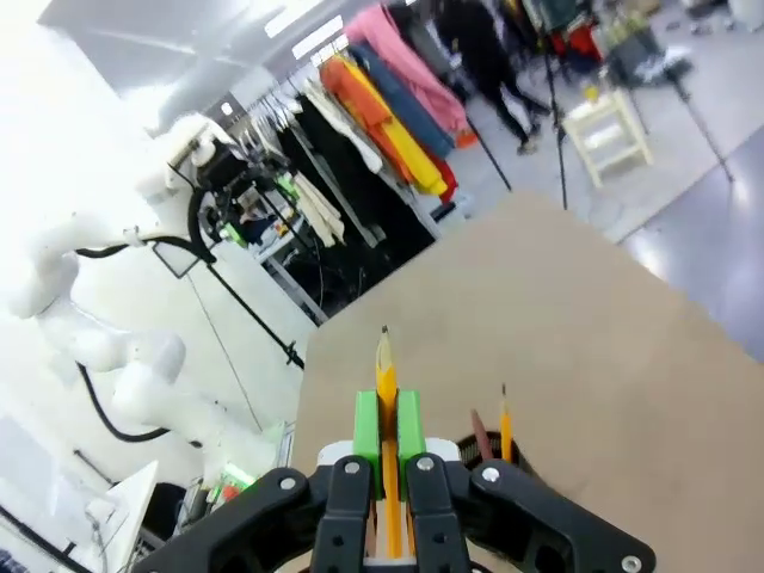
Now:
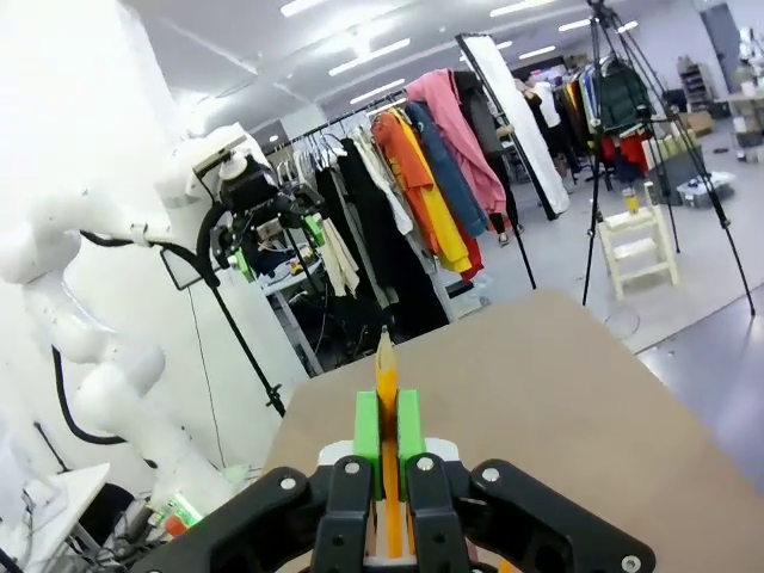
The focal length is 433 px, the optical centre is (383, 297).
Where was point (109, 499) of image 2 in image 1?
[164, 495]
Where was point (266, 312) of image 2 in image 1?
[265, 279]
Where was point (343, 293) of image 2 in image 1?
[332, 242]
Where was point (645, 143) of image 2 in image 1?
[594, 33]
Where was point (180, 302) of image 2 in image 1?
[183, 288]
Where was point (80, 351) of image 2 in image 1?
[105, 360]
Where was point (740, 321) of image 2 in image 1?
[720, 190]
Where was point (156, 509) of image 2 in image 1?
[211, 486]
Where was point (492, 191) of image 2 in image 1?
[451, 110]
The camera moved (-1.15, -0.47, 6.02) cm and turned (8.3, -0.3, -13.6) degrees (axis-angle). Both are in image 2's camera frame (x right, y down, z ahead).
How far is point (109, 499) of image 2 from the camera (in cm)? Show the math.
Same point in image 1: (164, 495)
Lens distortion: too large to triangulate
Estimated depth: about 129.0 cm
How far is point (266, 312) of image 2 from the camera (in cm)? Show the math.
Same point in image 1: (265, 279)
Lens distortion: small
With the camera's turn undone = (265, 279) rotated by (-8.3, 0.3, 13.6) degrees = (268, 314)
Shift in x = 268 - 266 = 2 px, too small to triangulate
Estimated depth: about 238.8 cm
